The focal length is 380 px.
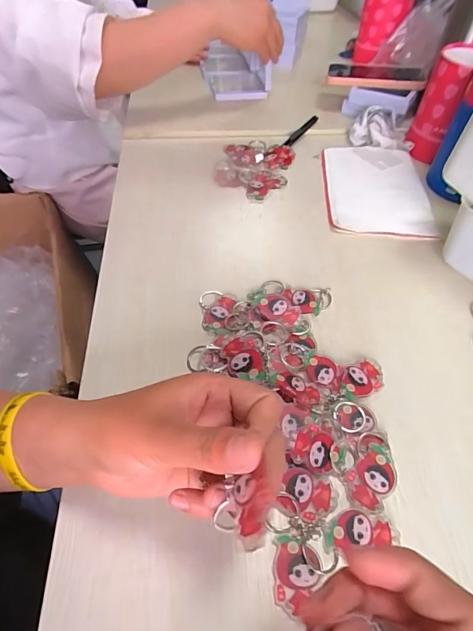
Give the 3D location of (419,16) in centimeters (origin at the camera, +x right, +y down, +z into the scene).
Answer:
(32.8, -53.4, 67.7)

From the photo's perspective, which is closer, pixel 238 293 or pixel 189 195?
pixel 238 293

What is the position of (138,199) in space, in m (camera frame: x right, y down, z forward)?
(-0.123, -0.146, 0.476)

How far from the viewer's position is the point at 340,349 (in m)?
0.34

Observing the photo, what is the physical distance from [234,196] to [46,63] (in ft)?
0.97

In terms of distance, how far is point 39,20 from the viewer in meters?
0.48

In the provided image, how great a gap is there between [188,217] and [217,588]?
0.36m

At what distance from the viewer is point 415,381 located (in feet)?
1.07

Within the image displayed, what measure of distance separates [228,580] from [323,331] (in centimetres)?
20.6

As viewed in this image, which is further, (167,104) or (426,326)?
(167,104)

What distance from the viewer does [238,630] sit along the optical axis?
0.22 meters

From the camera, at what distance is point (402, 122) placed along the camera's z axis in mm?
622

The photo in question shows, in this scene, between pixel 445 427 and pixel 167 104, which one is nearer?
pixel 445 427

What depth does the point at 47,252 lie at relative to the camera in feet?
2.58

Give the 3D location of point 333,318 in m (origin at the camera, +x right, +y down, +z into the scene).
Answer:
(0.093, 0.003, 0.362)

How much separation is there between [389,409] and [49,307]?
60.8 cm

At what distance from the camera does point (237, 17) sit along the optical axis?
20.52 inches

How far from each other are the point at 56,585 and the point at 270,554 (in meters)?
0.13

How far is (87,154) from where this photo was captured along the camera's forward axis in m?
0.75

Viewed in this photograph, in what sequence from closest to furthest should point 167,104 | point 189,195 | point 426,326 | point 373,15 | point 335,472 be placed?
point 335,472, point 426,326, point 189,195, point 167,104, point 373,15

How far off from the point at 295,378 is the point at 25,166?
0.71 metres

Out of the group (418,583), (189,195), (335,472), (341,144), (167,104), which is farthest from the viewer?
(167,104)

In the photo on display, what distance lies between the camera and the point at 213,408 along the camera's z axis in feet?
0.70
